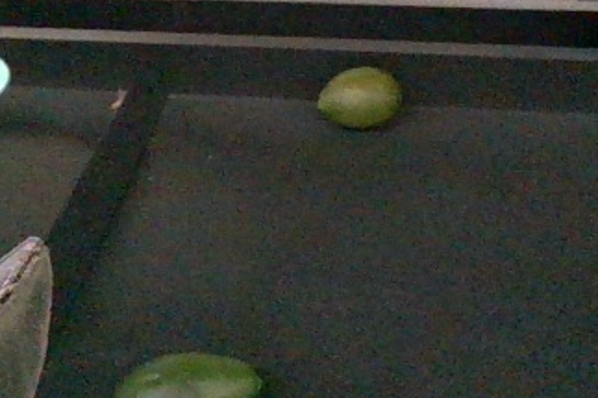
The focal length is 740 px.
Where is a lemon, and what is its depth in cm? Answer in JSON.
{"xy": [360, 97], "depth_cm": 80.6}
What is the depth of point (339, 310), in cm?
61.4
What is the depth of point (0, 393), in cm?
8.4
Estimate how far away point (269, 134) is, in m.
0.82
